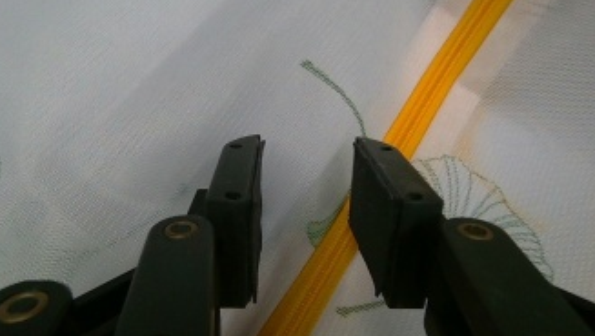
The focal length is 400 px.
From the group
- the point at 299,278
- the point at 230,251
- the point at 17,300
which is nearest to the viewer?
the point at 17,300

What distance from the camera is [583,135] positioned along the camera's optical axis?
13.7cm

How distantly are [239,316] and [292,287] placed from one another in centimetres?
1.7

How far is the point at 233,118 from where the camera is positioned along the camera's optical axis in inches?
4.68

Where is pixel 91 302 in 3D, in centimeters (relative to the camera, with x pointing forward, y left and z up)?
(6.0, 3.2, -2.1)

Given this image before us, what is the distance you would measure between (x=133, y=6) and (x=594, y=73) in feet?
0.528

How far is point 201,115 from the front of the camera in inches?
4.63

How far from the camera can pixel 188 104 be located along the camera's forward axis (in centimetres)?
11.8

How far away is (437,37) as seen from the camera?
0.459ft

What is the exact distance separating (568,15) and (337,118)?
0.099m

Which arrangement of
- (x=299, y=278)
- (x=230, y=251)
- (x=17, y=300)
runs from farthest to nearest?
(x=299, y=278), (x=230, y=251), (x=17, y=300)

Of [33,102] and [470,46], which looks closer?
[33,102]

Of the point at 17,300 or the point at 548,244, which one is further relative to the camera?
the point at 548,244

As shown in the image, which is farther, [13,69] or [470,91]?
[470,91]

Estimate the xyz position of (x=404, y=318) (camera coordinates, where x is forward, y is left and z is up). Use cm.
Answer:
(10.0, -2.7, -3.8)

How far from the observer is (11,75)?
0.368ft

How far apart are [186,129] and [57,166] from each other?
0.120ft

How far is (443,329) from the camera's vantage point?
0.069m

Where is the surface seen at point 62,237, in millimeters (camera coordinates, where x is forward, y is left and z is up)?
(99, 61, -18)

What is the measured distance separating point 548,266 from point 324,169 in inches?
2.63

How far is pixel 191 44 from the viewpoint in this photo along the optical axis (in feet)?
0.412

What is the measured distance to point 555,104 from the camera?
5.48 inches

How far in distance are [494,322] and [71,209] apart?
0.327 ft
